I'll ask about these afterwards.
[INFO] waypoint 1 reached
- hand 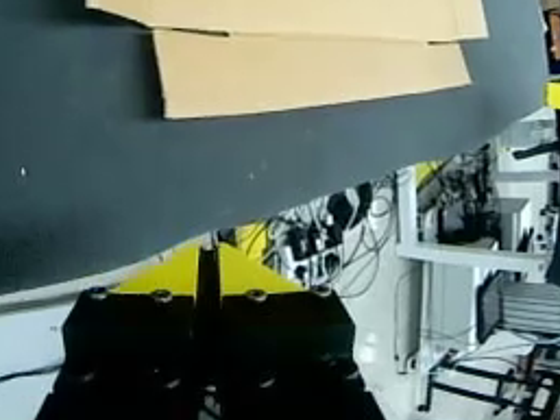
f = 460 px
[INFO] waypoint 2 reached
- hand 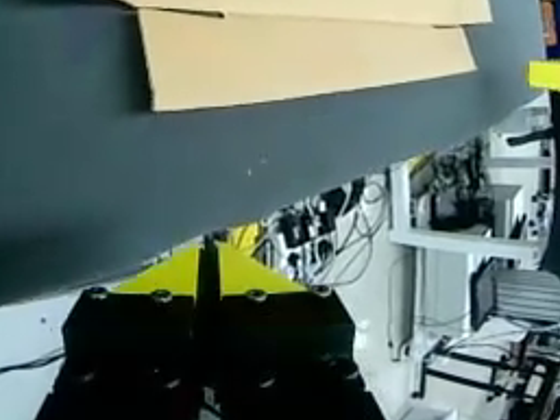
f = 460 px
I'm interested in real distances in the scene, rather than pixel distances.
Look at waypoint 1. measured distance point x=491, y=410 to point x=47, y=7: 421 centimetres
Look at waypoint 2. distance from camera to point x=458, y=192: 196 centimetres
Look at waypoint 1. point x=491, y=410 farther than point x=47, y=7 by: 325 centimetres
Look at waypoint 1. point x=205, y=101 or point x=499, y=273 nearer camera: point x=205, y=101
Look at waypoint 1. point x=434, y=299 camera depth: 181 centimetres
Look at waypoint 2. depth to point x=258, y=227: 119 centimetres
